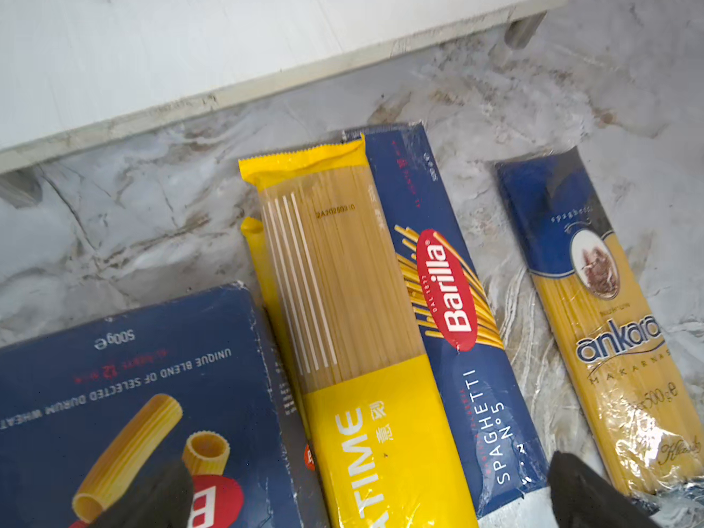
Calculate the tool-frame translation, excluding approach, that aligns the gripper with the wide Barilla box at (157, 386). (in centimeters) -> 10.7 cm to the left, then 4.3 cm down
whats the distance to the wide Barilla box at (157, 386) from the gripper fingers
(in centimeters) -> about 13.8 cm
